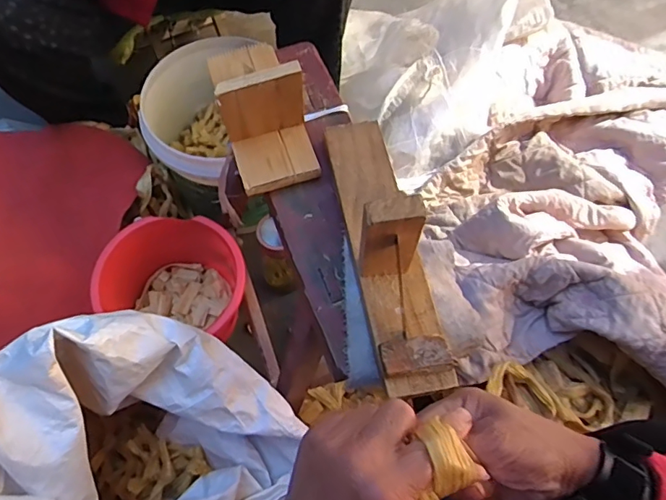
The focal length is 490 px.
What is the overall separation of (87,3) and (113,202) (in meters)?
0.322

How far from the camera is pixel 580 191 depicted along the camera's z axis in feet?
2.921

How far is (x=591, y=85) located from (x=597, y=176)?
0.898 feet

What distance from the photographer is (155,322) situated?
20.11 inches

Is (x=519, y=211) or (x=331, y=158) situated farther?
(x=519, y=211)

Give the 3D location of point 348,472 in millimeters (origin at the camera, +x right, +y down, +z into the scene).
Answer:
(8, 127, 279)

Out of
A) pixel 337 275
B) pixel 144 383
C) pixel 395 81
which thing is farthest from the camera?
pixel 395 81

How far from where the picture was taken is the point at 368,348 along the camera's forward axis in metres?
0.430

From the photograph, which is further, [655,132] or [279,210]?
[655,132]

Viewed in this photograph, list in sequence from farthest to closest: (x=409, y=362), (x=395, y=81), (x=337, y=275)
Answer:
(x=395, y=81) > (x=337, y=275) > (x=409, y=362)

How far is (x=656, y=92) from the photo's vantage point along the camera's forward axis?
3.192 feet

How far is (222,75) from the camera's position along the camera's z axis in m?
0.558

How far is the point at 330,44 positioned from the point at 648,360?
0.647 meters

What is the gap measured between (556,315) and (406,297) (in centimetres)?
34.8

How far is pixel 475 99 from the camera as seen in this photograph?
3.027 ft

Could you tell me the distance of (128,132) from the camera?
2.944ft

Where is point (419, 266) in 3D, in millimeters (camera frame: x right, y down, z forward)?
(76, 15, 445)

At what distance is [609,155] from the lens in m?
0.933

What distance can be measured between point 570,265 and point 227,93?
491 millimetres

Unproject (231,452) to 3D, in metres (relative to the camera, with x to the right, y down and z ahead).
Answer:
(-0.130, 0.259, 0.609)

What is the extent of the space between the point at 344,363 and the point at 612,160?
2.455 ft

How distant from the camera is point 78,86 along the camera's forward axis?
0.822 metres

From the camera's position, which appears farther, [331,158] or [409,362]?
[331,158]
